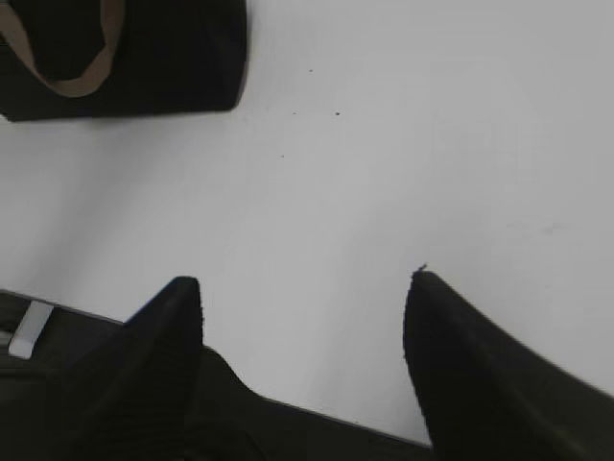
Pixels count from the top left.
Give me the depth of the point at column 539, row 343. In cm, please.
About 34.4 cm from the camera.
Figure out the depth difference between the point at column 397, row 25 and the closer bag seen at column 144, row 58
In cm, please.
The gap is 9.7 cm.
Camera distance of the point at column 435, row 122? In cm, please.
Somewhere near 44.7 cm.
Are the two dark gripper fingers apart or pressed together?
Apart
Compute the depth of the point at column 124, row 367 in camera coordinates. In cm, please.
About 7.8 cm from the camera.
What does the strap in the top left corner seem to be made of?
Fabric webbing
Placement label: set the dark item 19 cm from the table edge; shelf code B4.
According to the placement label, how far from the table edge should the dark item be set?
19 cm
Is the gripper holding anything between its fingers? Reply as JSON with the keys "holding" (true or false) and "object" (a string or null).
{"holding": false, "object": null}
